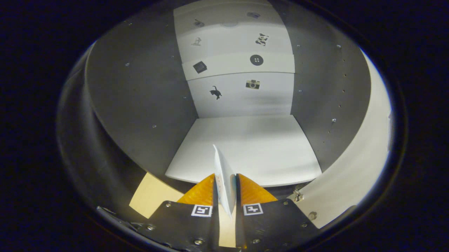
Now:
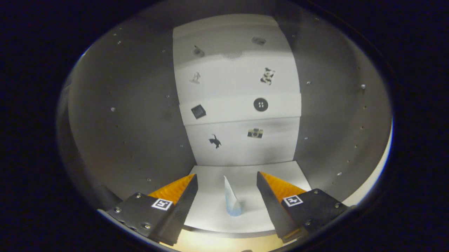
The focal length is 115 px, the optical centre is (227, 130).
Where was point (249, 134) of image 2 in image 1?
[247, 85]
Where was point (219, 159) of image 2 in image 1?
[219, 109]
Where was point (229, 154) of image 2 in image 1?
[229, 104]
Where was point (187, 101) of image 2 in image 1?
[189, 60]
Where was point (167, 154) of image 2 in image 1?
[172, 104]
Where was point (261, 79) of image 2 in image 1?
[256, 41]
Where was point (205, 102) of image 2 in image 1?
[206, 59]
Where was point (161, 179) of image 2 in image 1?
[167, 125]
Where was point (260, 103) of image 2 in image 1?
[256, 58]
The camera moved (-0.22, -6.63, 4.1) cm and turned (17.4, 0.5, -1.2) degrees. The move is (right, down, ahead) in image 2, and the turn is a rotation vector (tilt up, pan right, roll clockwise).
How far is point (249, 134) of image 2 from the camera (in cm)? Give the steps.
Same point in image 1: (247, 85)
Lens distortion: too large to triangulate
Depth by eye ~ 33.3 cm
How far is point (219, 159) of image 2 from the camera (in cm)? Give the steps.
Same point in image 1: (219, 109)
Lens distortion: too large to triangulate
Depth by eye ~ 37.8 cm
